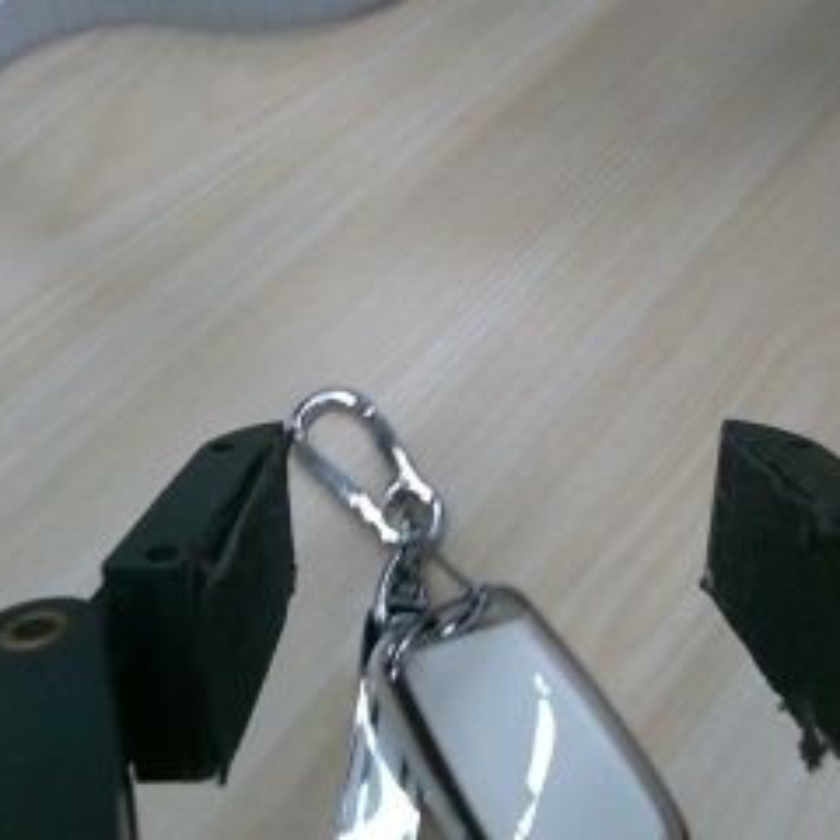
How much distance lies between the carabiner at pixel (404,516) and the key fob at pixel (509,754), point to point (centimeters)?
about 5.7 centimeters

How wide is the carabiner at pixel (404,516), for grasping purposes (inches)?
about 0.8 inches

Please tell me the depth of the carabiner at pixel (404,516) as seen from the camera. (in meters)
about 0.178 meters

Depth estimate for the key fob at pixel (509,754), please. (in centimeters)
about 14.4 centimeters

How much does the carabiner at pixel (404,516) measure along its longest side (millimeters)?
about 46 millimeters

